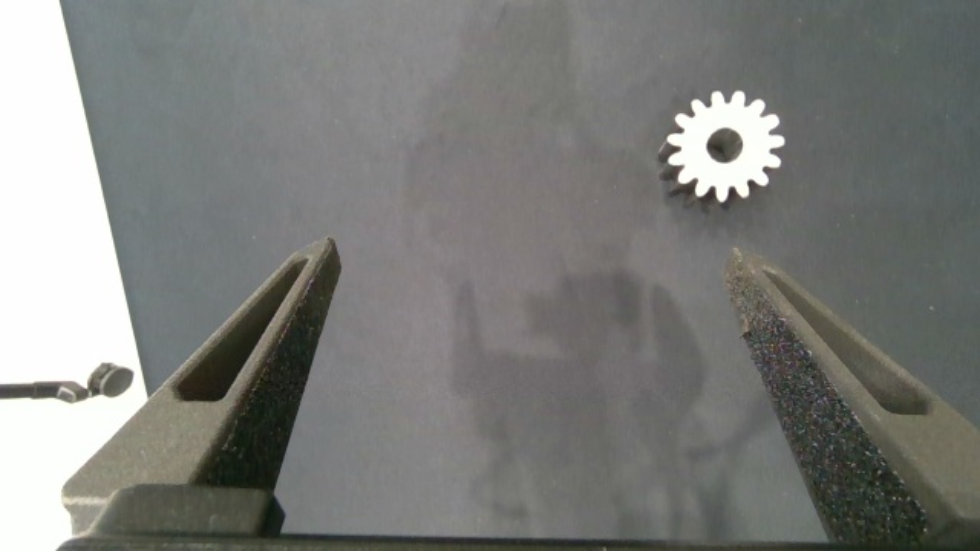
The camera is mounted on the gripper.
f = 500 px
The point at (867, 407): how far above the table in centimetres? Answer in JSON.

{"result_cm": 18.8}

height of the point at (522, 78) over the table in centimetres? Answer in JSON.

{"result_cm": 0.0}

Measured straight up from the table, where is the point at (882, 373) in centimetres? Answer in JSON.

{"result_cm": 17.7}

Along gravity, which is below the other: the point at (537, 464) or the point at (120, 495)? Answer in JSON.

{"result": "point at (537, 464)"}

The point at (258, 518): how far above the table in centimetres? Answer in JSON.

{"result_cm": 21.9}

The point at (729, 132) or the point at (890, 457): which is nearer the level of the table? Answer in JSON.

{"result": "point at (729, 132)"}

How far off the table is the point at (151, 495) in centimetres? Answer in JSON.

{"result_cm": 22.1}

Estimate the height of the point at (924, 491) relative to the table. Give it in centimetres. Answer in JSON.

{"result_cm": 20.0}

